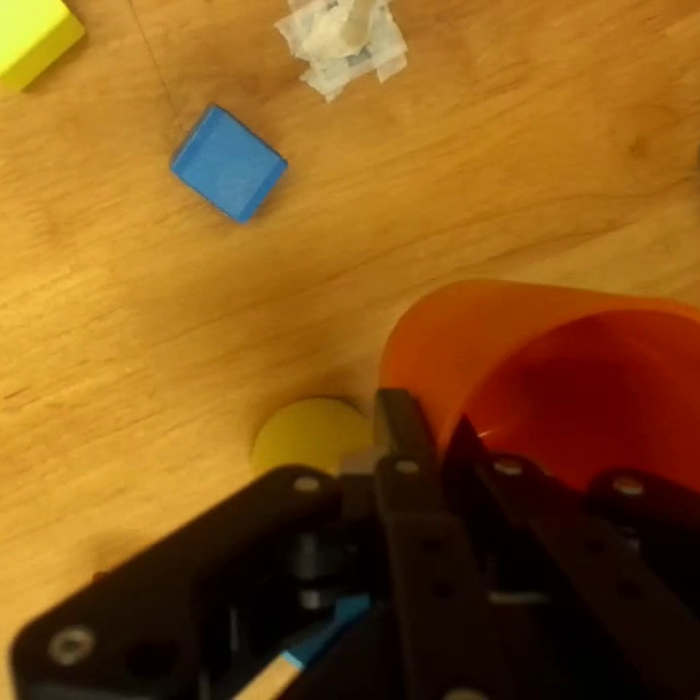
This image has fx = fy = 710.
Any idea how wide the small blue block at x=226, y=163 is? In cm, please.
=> Approx. 3.4 centimetres.
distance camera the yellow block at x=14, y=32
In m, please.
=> Approx. 0.230 metres.
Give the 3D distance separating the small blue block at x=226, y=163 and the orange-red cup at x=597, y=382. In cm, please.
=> Approx. 14.5 centimetres.
